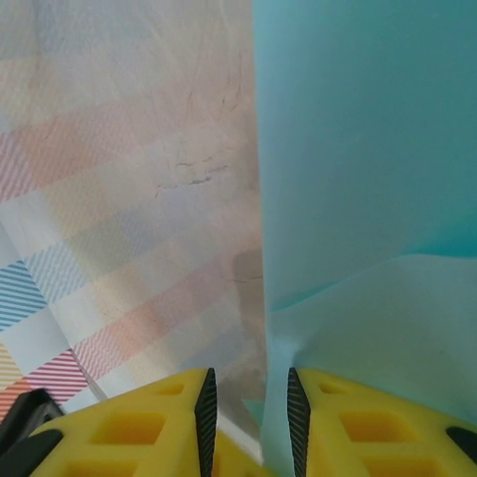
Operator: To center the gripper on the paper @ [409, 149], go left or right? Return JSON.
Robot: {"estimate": "right"}
